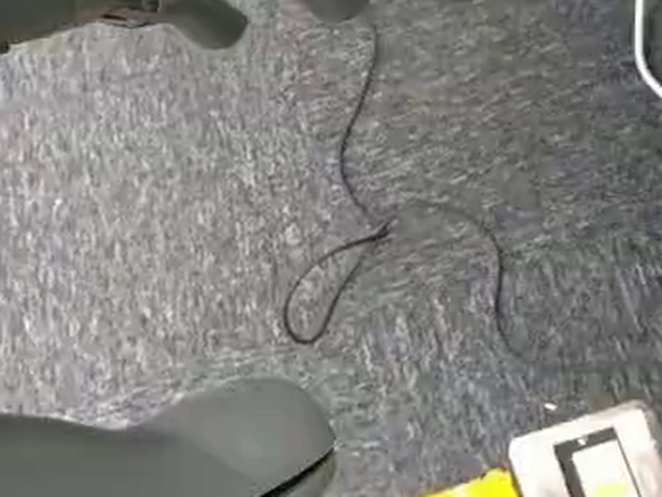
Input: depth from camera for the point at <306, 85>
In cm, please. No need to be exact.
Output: 89
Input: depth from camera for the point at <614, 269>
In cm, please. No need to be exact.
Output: 73
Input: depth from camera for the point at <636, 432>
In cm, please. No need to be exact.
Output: 69
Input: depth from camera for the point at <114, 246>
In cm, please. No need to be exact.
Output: 92
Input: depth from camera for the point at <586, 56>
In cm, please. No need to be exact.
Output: 79
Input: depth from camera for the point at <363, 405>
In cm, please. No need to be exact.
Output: 78
